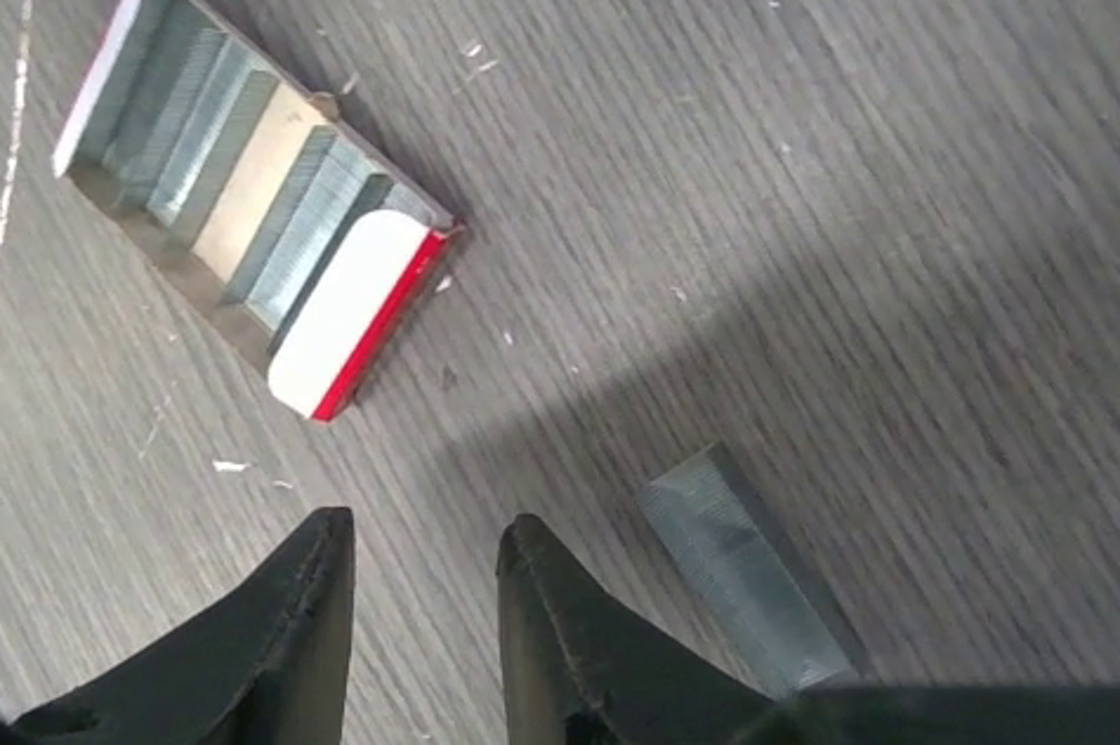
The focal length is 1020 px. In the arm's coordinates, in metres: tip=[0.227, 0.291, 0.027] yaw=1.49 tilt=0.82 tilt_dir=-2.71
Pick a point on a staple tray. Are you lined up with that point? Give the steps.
Staple tray: at (255, 208)
Spot straight below the gripper: (472, 502)
Offset right in the picture ~ -0.033 m
Offset up in the picture ~ 0.046 m
Picture right, in the arm's axes = (cos(yaw), sin(yaw)) = (cos(1.49), sin(1.49)) = (0.081, 0.997)
Picture up, in the arm's axes = (-sin(yaw), cos(yaw)) = (-0.997, 0.081)
Move = offset right * picture right + offset up * picture up = -0.033 * (0.081, 0.997) + 0.046 * (-0.997, 0.081) = (-0.049, -0.029) m
Goal = tip + move = (0.227, 0.291) + (-0.049, -0.029) = (0.178, 0.262) m
Distance to move = sqrt((-0.049)**2 + (-0.029)**2) = 0.057 m
Lined up (within 0.02 m)? 0.057 >= 0.02, so no
